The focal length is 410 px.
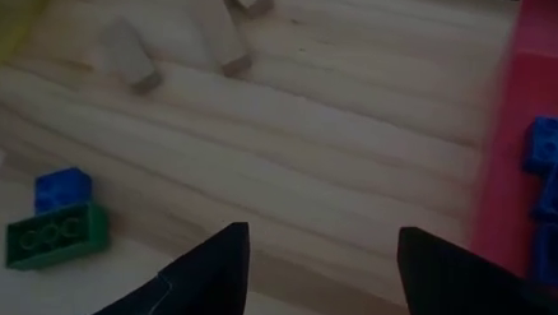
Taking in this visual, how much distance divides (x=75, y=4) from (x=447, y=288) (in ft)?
1.425

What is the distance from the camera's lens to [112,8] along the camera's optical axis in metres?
0.395

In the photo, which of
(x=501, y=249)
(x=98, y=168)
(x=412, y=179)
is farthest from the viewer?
(x=98, y=168)

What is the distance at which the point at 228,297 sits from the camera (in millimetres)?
86

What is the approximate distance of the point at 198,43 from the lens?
0.359 meters

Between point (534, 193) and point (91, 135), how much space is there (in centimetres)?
32.9

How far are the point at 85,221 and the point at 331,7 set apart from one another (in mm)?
253

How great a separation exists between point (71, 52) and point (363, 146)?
27.7cm

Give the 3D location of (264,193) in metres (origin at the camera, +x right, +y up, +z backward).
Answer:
(-0.010, -0.025, -0.294)

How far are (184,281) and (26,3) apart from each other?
422 mm

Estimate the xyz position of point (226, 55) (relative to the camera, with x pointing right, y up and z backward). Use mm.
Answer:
(-42, 81, -333)

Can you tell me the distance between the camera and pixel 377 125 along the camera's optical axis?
0.979 ft

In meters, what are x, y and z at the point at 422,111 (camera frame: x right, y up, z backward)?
(0.103, 0.033, -0.296)

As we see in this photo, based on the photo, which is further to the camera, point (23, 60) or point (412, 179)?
point (23, 60)

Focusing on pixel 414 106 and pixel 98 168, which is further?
pixel 98 168

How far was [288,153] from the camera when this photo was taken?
11.92 inches

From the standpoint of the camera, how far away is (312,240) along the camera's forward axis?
0.274 meters

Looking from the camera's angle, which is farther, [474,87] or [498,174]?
[474,87]

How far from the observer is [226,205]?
296mm

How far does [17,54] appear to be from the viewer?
0.394m

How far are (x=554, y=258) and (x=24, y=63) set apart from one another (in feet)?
1.458

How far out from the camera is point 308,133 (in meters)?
0.306

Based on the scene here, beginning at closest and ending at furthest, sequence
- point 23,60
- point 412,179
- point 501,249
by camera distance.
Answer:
point 501,249, point 412,179, point 23,60
